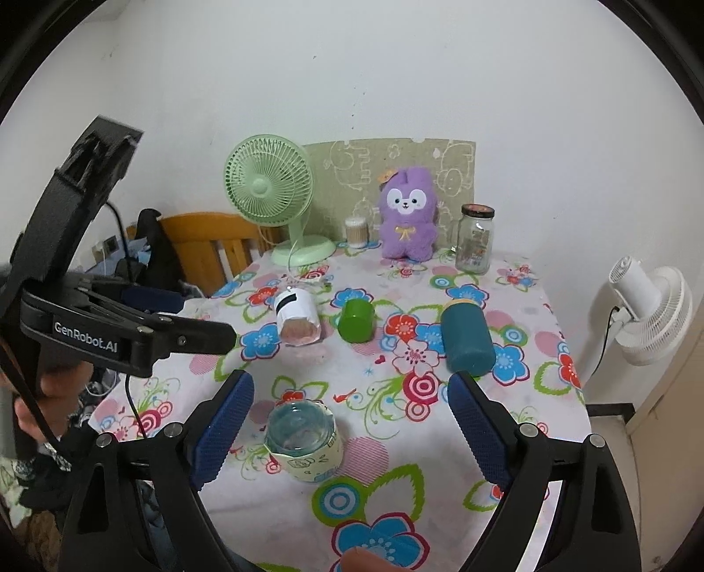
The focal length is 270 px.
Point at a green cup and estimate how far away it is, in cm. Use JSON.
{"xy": [355, 326], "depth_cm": 37.2}
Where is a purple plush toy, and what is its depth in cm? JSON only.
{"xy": [409, 201], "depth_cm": 55.8}
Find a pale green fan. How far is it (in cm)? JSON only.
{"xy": [267, 169], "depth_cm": 47.8}
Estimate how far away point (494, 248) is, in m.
0.62
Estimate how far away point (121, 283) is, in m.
0.15
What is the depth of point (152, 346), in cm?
8.7
